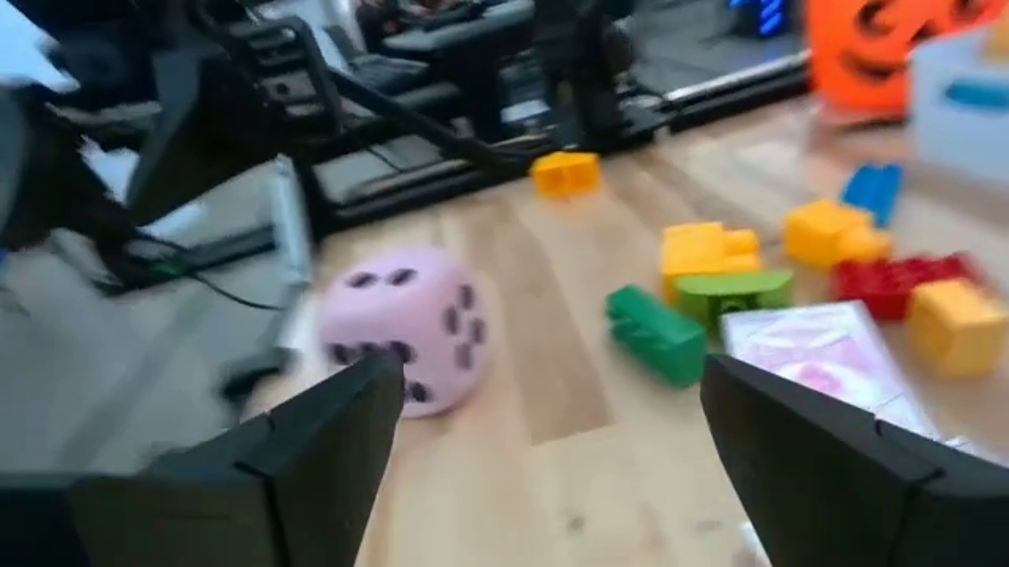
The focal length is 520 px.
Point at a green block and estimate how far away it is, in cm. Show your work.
Location: (653, 331)
Edges: (639, 358), (672, 310)
Size in the image = sqrt((672 - 639)^2 + (358 - 310)^2) = 58 px
Real size: about 3.3 cm
Depth = focal length * real size / size in the image = 520 * 3.3 / 58 = 29.6 cm
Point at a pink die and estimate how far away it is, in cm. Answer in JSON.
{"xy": [401, 306], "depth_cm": 27.4}
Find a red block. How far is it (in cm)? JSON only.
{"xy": [877, 282], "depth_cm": 27.5}
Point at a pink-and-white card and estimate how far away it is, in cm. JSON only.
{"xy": [817, 345], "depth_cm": 24.9}
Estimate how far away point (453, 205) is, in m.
0.602
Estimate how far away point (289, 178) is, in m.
0.559
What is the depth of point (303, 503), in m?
0.067
